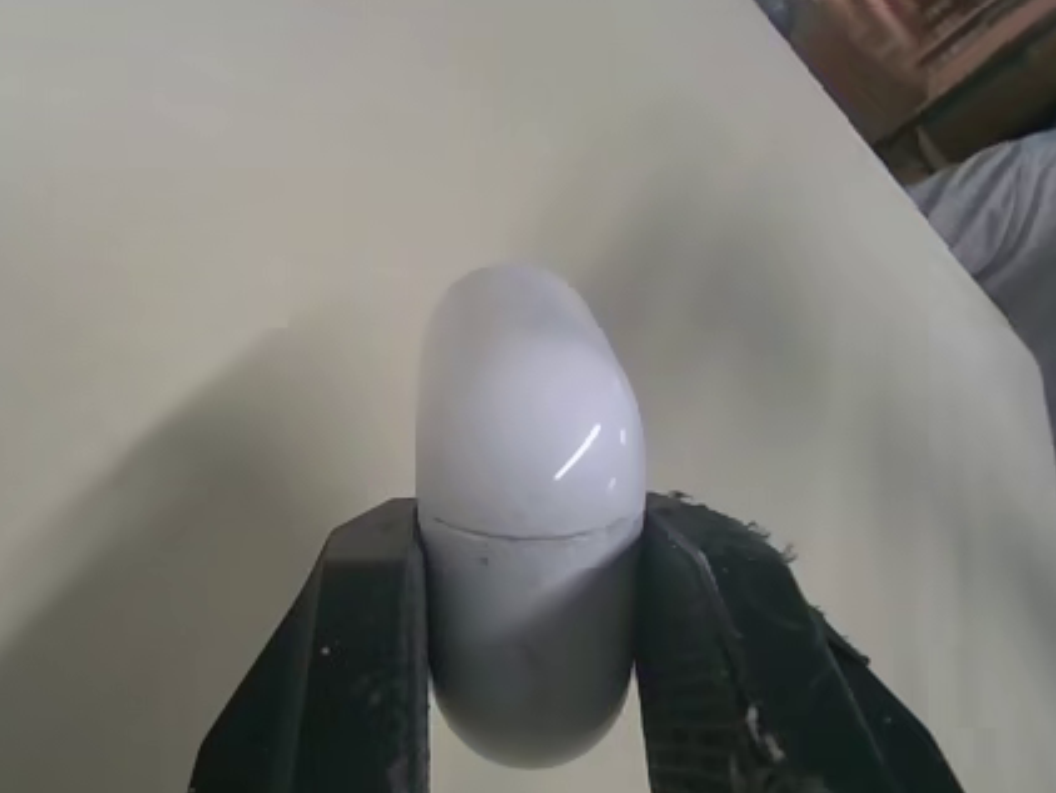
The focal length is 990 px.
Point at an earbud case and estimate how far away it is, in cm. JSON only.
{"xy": [519, 449], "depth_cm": 7.8}
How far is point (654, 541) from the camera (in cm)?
8.2
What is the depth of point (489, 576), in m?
0.079
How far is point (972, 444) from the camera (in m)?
0.417
